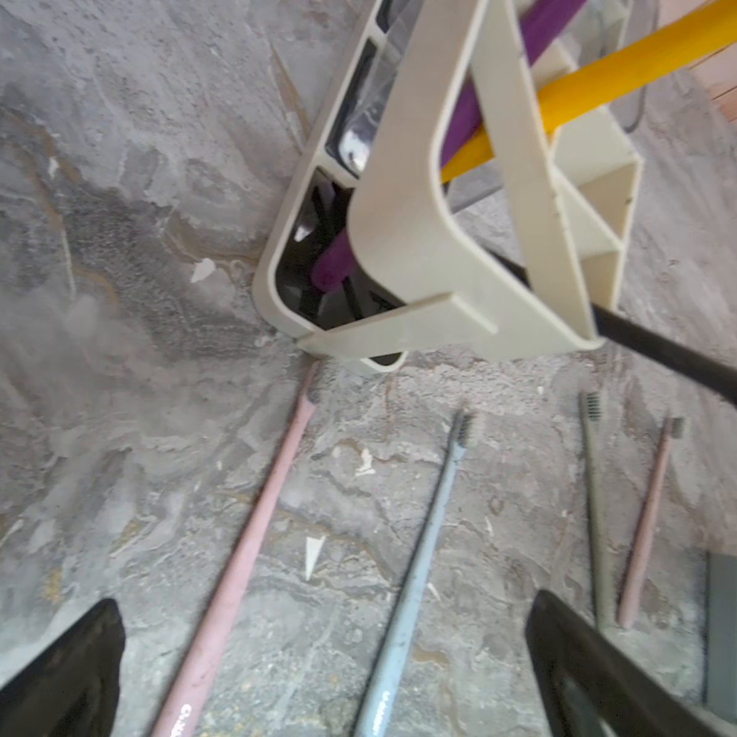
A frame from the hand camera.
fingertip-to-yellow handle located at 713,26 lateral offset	Right: 2.9in.
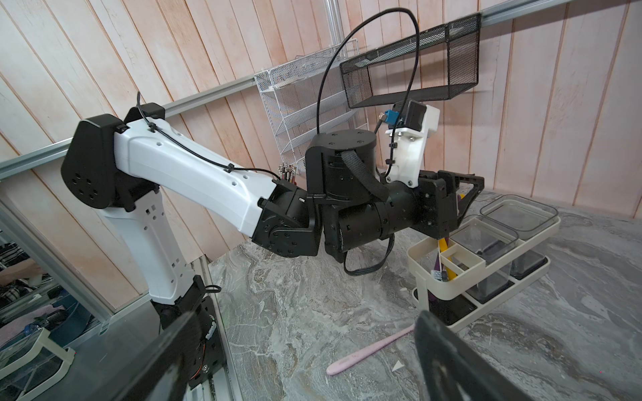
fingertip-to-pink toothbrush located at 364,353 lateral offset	Right: 3.6in.
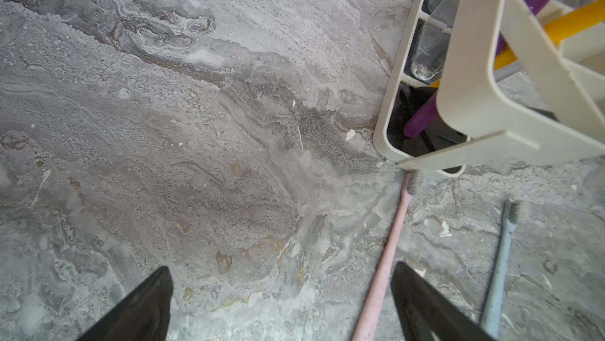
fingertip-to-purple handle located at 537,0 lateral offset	Right: 5.4in.
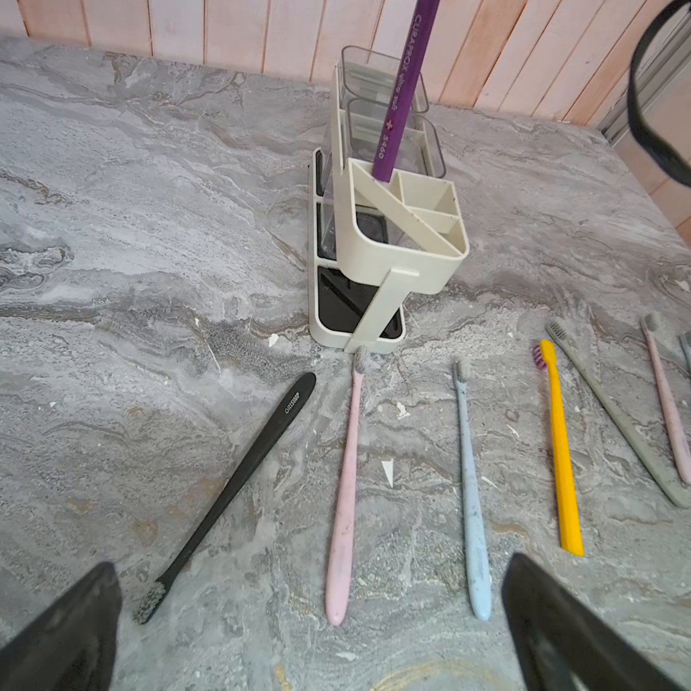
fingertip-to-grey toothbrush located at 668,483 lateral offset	Right: 12.3in.
